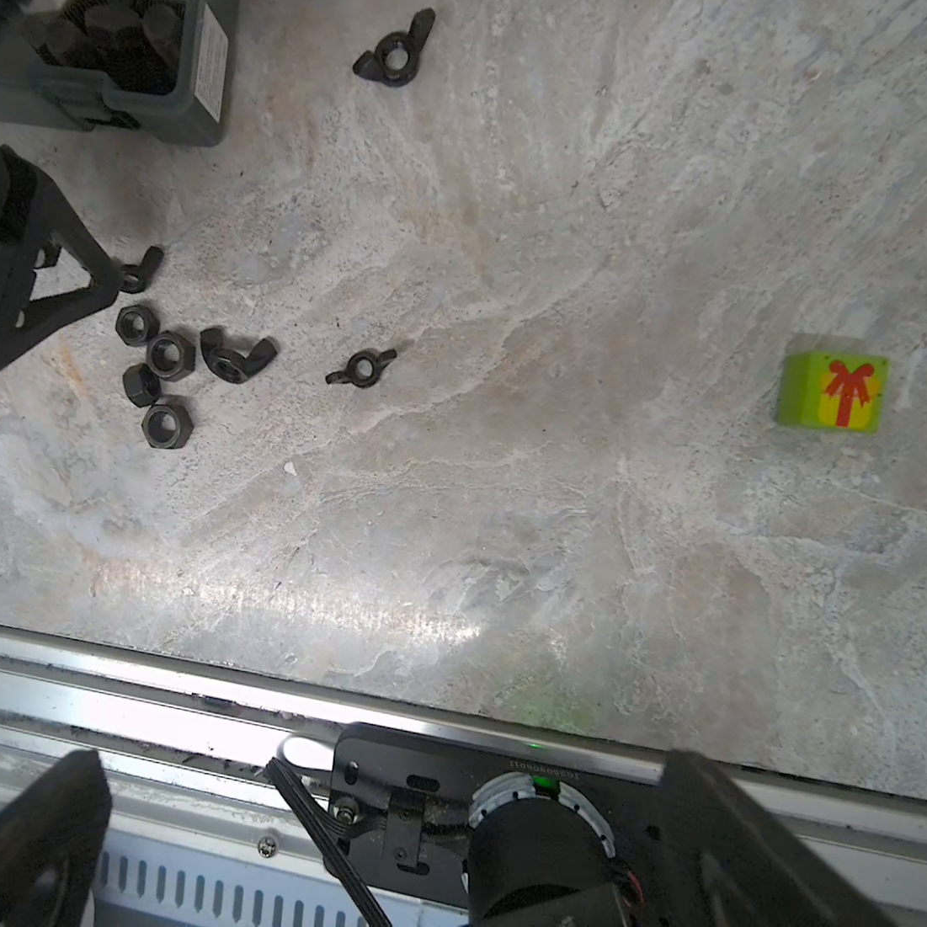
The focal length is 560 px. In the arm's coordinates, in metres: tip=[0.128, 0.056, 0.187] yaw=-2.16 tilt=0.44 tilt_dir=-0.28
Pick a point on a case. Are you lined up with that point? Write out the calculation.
Case: at (210, 75)
Spot straight below the gripper: (440, 543)
Gap right in the image ≈ -0.105 m
Gap up in the image ≈ 0.200 m
Image right, in the arm's axes = (cos(yaw), sin(yaw)) = (cos(-2.16), sin(-2.16)) = (-0.556, -0.831)
Image up, in the arm's axes = (-sin(yaw), cos(yaw)) = (0.831, -0.556)
Move = gap right × image right + gap up × image up = -0.105 × (-0.556, -0.831) + 0.200 × (0.831, -0.556) = (0.225, -0.024) m
Goal = tip + move = (0.128, 0.056) + (0.225, -0.024) = (0.353, 0.032) m
Distance to move = √(0.225² + (-0.024)²) = 0.226 m
Lined up (within 0.02 m)? 0.226 ≥ 0.02, so no
